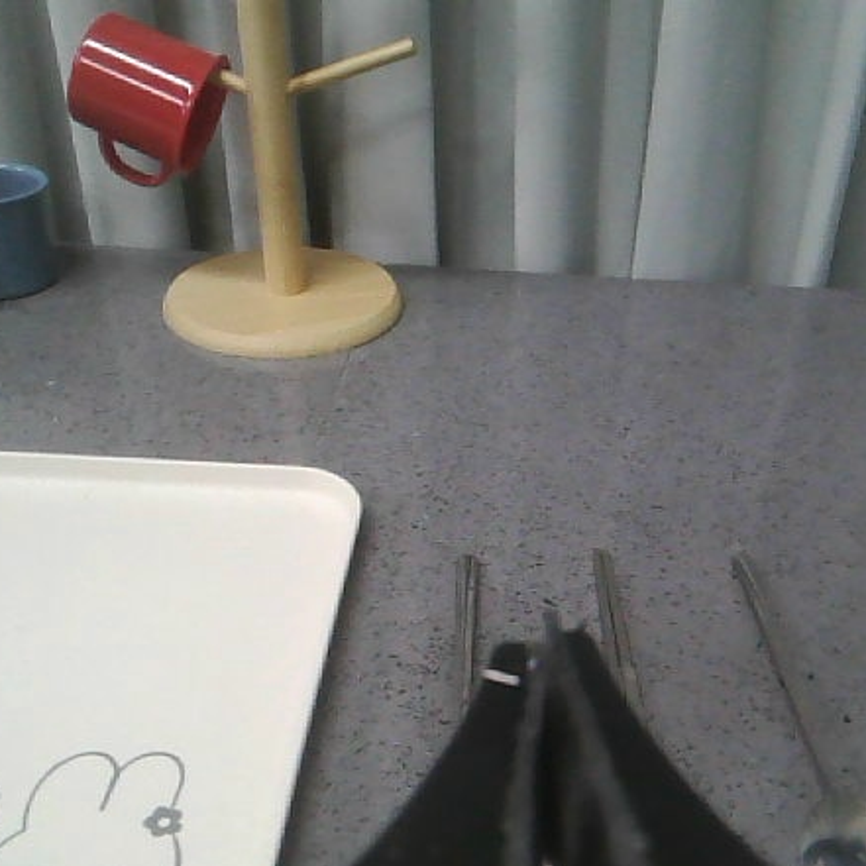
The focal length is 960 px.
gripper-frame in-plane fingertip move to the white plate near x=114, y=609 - Left by 6.8 inches, down by 5.1 inches.
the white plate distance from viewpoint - 15.5 inches.
